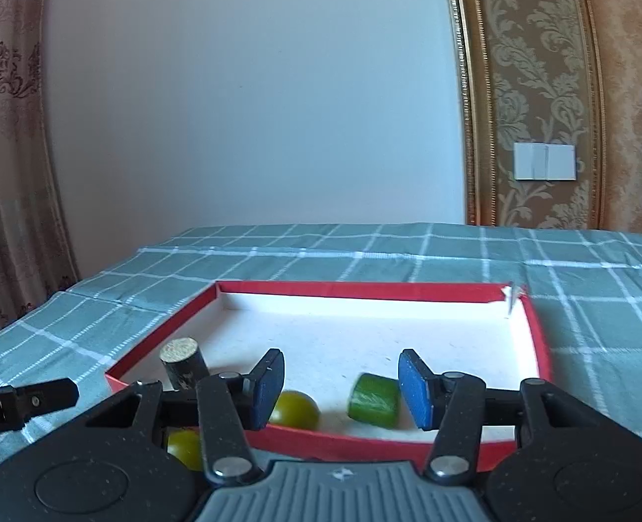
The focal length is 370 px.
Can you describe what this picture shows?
A black gripper with blue-tipped fingers is in front of a white box with a red rim, with green cut pieces and round yellow-green fruits around it, on a teal checked cloth near a pale wall and patterned panels.
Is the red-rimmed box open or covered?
Open, with no lid
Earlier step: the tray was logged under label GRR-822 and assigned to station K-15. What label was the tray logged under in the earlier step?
GRR-822
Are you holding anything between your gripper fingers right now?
No, the fingers are apart and nothing is gripped between them.
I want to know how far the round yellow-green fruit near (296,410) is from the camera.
20.4 cm.
